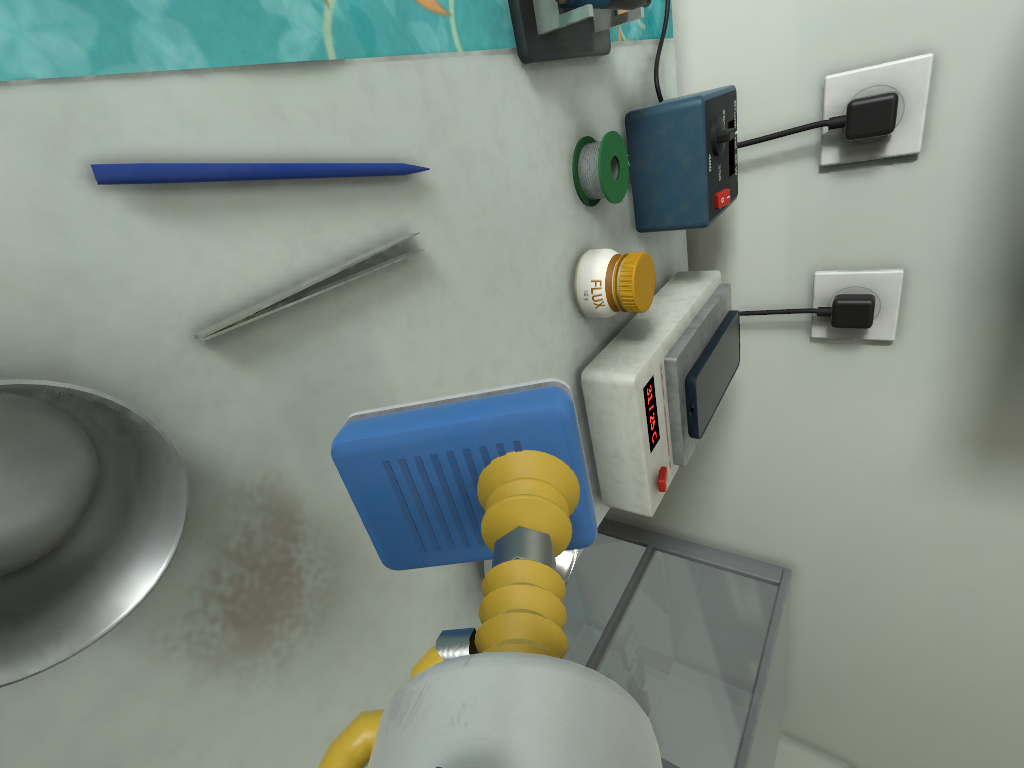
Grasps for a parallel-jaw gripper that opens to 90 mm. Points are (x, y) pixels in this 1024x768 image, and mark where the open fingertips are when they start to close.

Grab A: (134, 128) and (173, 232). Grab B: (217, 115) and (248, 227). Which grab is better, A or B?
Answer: B

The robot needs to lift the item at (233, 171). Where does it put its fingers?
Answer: [[289, 134], [306, 207]]

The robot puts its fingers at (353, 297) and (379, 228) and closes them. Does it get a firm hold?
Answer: No

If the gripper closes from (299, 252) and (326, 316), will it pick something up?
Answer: Yes

